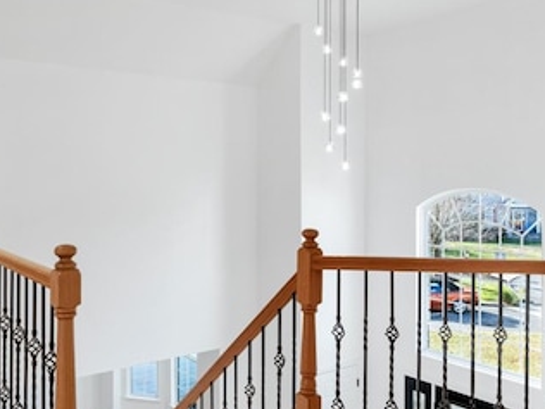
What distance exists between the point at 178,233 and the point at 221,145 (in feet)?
3.60

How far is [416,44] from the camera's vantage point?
5.86 m

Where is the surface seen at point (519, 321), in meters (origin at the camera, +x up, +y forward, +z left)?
(-1.02, 5.45, -2.13)

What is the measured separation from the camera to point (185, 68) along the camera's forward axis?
6.03m

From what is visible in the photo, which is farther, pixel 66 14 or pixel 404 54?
pixel 404 54

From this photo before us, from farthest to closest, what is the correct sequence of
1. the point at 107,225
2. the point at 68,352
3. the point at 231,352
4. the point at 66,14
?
the point at 107,225 → the point at 66,14 → the point at 231,352 → the point at 68,352

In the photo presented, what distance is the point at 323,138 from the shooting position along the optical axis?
19.8ft

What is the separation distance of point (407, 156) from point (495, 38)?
1.32 meters

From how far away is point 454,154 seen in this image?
5.62 metres

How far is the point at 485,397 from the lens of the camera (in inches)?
217

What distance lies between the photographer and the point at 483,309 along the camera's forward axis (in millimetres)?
5743

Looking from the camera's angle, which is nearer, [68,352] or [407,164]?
[68,352]

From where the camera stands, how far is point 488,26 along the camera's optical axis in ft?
17.3

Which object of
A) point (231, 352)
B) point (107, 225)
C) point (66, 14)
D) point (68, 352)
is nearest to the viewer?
point (68, 352)

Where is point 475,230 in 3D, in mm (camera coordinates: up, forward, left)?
(-233, 5651, -1829)

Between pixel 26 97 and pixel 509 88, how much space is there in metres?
4.29

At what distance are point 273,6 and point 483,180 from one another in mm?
2400

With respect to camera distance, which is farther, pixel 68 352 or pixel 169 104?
pixel 169 104

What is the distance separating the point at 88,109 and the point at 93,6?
1.18m

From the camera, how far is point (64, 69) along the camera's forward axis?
548 centimetres

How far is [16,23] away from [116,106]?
1357 millimetres

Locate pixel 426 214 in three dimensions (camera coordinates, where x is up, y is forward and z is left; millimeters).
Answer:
(-97, 5983, -1486)

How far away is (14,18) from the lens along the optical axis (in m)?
4.66
